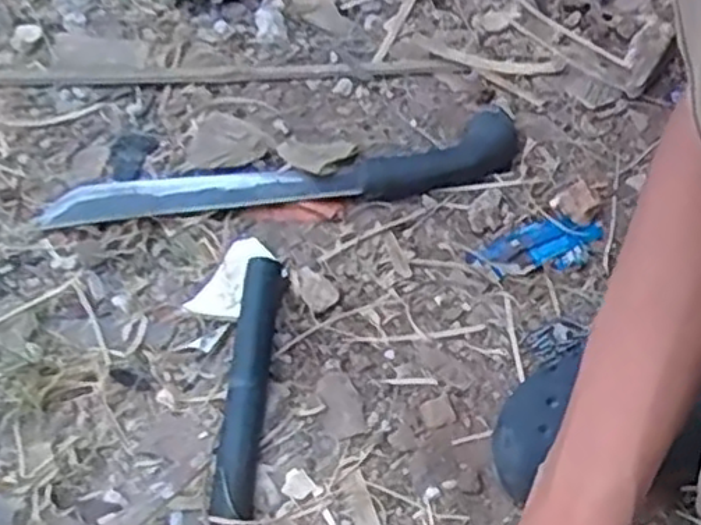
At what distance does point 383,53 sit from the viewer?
0.84m

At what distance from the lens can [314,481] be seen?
22.38 inches

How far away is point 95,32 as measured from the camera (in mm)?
877

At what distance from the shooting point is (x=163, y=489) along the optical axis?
1.715 ft

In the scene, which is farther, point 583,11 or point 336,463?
point 583,11

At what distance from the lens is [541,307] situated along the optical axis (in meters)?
0.64

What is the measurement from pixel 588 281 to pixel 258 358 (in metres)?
0.26

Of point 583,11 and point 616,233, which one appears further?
point 583,11

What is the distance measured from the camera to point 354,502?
55.0cm

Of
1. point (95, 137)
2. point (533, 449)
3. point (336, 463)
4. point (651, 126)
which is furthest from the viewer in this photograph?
point (95, 137)

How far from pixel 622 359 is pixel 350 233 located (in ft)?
1.16

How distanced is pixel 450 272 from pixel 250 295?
0.16 metres

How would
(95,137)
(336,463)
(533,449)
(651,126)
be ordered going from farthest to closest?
(95,137) > (651,126) > (336,463) > (533,449)

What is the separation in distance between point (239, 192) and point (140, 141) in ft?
0.39

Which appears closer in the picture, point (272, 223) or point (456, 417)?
point (456, 417)

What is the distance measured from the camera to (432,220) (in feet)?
2.29

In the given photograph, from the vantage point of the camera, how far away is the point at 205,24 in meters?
0.88

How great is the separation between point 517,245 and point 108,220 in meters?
0.33

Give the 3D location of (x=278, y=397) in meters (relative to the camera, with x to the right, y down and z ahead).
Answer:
(-0.051, 0.099, 0.611)

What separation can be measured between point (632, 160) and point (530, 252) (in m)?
0.14

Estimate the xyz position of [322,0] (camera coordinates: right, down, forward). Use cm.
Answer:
(-1.9, -25.3, 88.5)

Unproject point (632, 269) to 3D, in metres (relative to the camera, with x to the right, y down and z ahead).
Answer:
(0.135, 0.002, 0.382)

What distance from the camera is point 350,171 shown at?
0.71 metres
